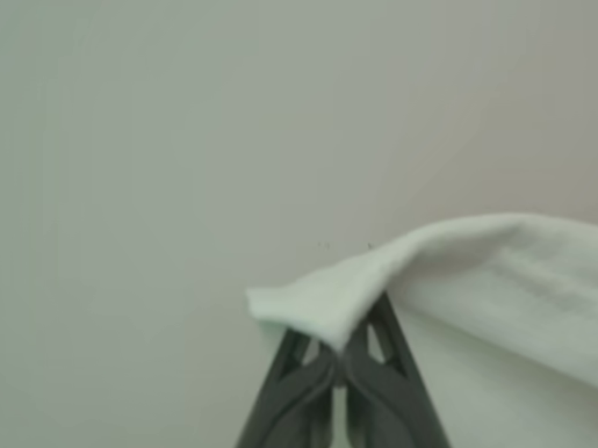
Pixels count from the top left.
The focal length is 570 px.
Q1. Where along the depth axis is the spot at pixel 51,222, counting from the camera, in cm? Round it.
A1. 33 cm, roughly.

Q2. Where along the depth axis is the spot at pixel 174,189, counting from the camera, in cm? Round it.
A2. 35 cm, roughly.

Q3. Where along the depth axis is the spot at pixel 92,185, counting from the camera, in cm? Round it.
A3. 34 cm, roughly.

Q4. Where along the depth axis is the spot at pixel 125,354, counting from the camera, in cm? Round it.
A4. 35 cm, roughly.

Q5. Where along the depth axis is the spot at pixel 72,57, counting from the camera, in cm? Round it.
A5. 32 cm, roughly.

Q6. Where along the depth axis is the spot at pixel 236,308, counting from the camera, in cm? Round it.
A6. 37 cm, roughly.

